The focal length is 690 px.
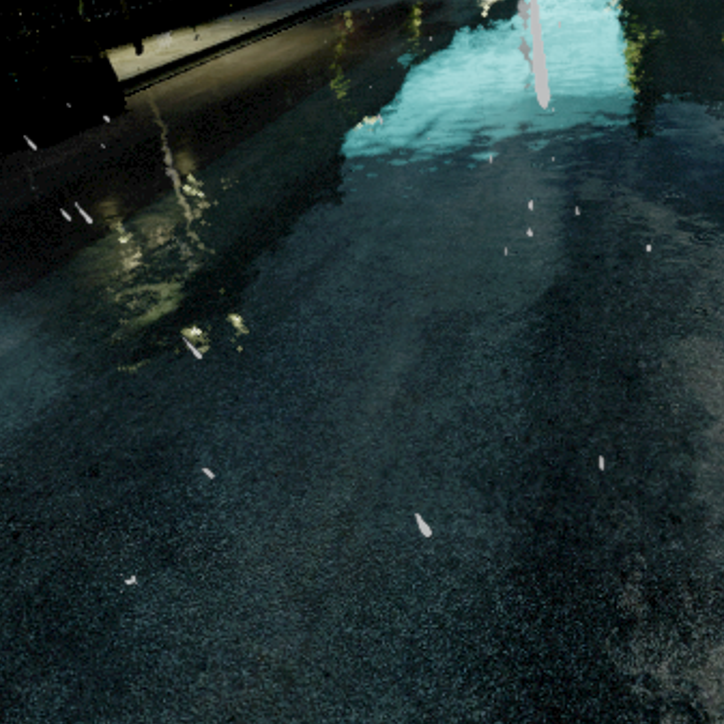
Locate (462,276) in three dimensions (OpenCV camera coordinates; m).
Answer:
(1.00, -0.86, 6.52)

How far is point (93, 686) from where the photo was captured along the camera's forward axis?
3801mm

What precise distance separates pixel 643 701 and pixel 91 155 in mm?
11806

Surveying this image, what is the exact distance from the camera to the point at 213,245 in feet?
26.4

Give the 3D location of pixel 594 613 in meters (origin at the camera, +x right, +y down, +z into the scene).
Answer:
(1.17, 1.22, 3.50)

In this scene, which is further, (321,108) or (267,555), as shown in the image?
(321,108)

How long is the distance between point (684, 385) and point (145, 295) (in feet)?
17.0

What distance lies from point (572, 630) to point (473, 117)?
9.32m

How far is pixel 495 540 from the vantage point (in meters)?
3.97

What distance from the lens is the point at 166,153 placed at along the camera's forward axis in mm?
11582

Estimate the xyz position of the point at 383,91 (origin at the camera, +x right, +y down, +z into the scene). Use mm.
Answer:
(462, -5539, 13373)

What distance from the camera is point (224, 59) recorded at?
19.1 m

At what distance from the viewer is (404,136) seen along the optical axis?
34.7ft

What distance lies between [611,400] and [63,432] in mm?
3998

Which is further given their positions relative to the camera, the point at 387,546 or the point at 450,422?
the point at 450,422

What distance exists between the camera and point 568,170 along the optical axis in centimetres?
835

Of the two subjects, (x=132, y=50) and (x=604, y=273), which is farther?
(x=132, y=50)

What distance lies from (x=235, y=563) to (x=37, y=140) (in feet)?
37.3

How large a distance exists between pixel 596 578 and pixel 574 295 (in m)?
2.91

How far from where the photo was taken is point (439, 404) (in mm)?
5019

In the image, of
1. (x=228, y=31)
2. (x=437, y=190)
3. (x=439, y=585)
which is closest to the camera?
(x=439, y=585)

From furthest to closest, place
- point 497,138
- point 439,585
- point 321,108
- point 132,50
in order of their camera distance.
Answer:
1. point 132,50
2. point 321,108
3. point 497,138
4. point 439,585

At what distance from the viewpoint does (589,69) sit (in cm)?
1270
